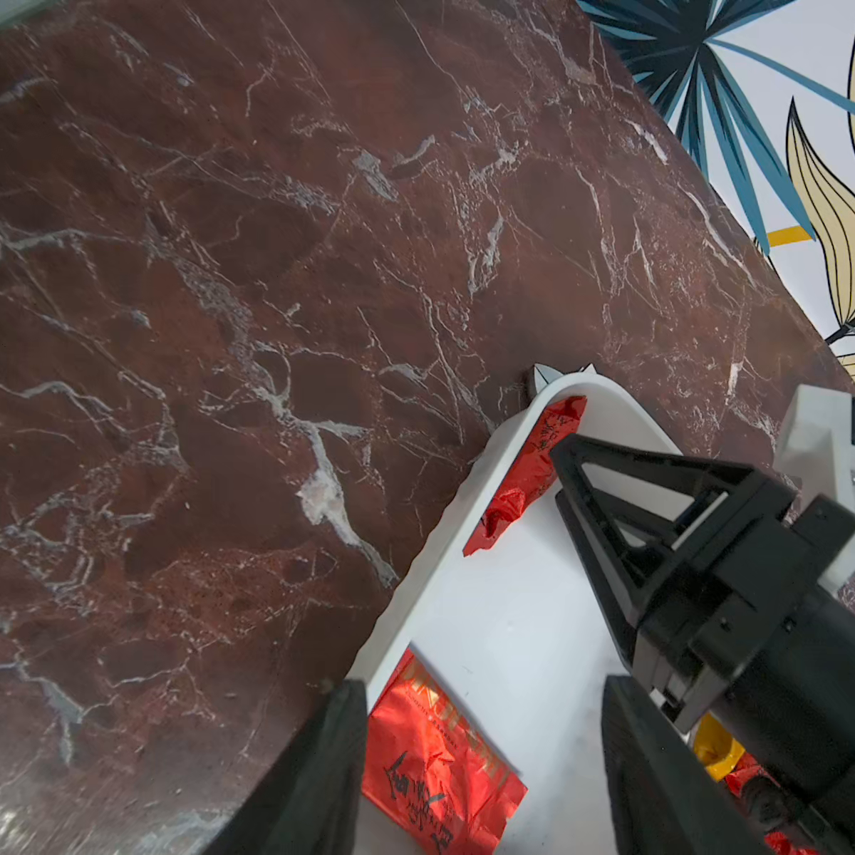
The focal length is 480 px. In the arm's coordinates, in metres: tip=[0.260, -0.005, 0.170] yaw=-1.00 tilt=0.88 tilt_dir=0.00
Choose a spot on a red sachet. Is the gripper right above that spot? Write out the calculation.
Red sachet: pixel (439, 779)
Where the gripper would land: (297, 613)
Error right in the image ≈ 0.066 m
Error up in the image ≈ -0.072 m
Image right, in the arm's axes = (cos(yaw), sin(yaw)) = (cos(-1.00), sin(-1.00)) = (0.540, -0.841)
Image up, in the arm's axes = (-sin(yaw), cos(yaw)) = (0.841, 0.540)
Move = error right × image right + error up × image up = 0.066 × (0.540, -0.841) + (-0.072) × (0.841, 0.540) = (-0.025, -0.094) m
New position = tip + move = (0.260, -0.005) + (-0.025, -0.094) = (0.235, -0.099) m
Distance to move = √((-0.025)² + (-0.094)²) = 0.097 m
Lined up (within 0.02 m)? 0.097 ≥ 0.02, so no
